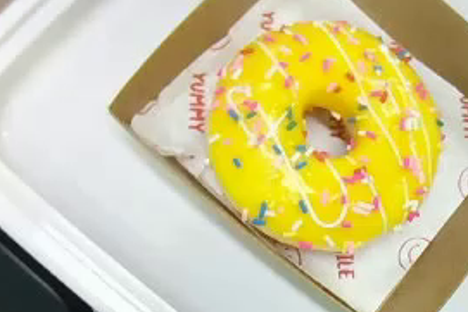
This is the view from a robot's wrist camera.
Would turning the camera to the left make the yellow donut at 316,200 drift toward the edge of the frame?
yes
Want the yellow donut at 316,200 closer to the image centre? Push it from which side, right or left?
right
